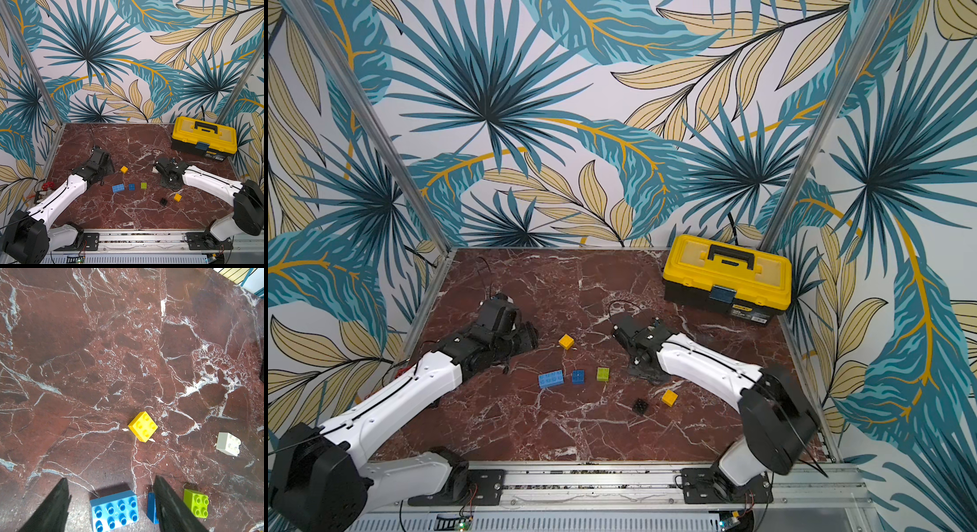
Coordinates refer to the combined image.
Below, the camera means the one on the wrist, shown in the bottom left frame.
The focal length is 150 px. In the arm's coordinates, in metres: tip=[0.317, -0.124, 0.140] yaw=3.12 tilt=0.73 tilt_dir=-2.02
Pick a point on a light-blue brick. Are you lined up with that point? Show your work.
Light-blue brick: pixel (114, 511)
Going straight down, the gripper lands at: (80, 453)
Gap right in the picture ≈ 0.041 m
Gap up in the picture ≈ -0.067 m
Picture right, in the arm's axes = (cos(yaw), sin(yaw)) = (cos(3.12), sin(3.12)) = (-1.000, 0.022)
Picture up, in the arm's axes = (-sin(yaw), cos(yaw)) = (-0.022, -1.000)
Move = gap right · picture right + gap up · picture up = 0.041 · (-1.000, 0.022) + (-0.067) · (-0.022, -1.000) = (-0.040, 0.068) m
Target = tip + move = (0.317, -0.124) + (-0.040, 0.068) = (0.277, -0.056) m
Length of the move = √((-0.040)² + 0.068²) = 0.079 m
Lined up (within 0.02 m)? 0.079 ≥ 0.02, so no
